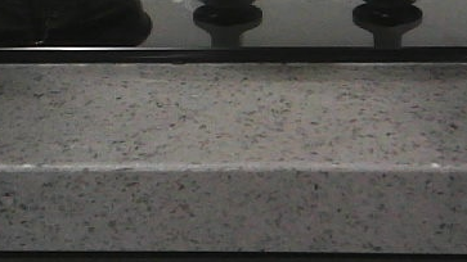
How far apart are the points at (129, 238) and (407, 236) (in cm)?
10.7
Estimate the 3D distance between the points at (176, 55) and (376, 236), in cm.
13.3
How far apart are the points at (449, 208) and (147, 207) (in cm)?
11.4
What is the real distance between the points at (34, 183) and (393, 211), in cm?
13.4
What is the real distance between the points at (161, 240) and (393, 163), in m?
0.09
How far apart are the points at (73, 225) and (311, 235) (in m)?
0.09
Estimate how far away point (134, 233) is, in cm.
24.3
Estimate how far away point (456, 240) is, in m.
0.24
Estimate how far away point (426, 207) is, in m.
0.24
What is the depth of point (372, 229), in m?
0.24
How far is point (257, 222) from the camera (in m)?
0.24
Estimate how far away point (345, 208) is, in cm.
23.7
